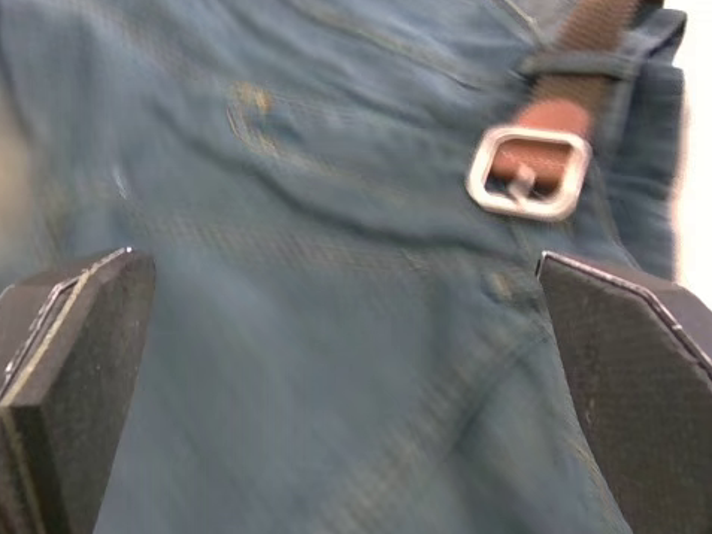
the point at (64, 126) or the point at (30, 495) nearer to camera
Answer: The point at (30, 495).
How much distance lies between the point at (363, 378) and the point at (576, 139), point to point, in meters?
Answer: Around 0.132m.
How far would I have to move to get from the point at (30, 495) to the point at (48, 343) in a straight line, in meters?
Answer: Around 0.017m.
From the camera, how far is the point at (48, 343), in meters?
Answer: Around 0.066m.
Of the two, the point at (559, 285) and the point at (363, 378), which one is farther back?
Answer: The point at (363, 378).
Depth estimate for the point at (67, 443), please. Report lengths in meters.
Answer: Around 0.067m.
